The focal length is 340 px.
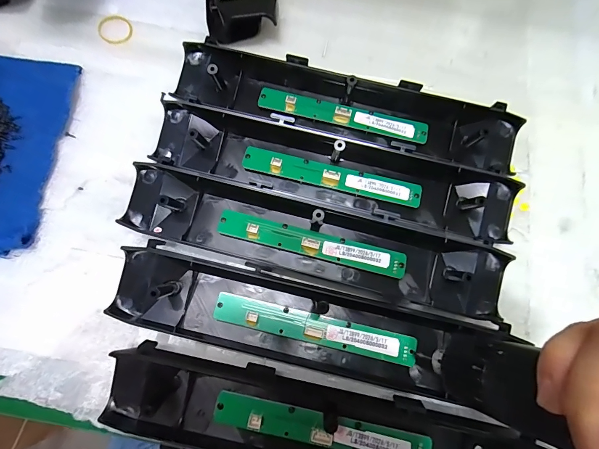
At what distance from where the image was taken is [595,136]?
0.946ft

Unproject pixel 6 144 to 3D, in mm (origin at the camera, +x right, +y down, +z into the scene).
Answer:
(-228, -62, 262)

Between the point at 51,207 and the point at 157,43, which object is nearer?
the point at 51,207

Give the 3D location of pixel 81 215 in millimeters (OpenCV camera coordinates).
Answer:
(-164, -7, 254)

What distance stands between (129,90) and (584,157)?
386 mm

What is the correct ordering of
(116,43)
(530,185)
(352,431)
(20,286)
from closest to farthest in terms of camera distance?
(352,431)
(20,286)
(530,185)
(116,43)

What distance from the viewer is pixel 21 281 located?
0.784ft

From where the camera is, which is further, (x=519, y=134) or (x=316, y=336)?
(x=519, y=134)

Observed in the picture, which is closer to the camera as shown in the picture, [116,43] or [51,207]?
[51,207]

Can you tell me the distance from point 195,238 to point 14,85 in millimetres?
202

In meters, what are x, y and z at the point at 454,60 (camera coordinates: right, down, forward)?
(0.140, -0.148, 0.304)

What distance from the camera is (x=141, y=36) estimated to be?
29.7 cm

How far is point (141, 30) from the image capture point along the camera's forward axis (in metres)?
0.298

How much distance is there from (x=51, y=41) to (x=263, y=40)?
0.185 m

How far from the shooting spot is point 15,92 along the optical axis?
27.5 cm

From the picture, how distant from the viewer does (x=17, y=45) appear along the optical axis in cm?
29.4

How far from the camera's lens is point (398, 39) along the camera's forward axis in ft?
1.013

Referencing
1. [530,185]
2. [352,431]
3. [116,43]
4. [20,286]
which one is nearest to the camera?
[352,431]

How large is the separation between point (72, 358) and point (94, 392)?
1.07 inches

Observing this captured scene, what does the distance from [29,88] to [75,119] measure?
0.046 m

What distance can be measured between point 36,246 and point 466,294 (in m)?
0.317

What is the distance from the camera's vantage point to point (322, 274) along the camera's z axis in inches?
9.66

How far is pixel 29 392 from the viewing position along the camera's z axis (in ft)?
0.740
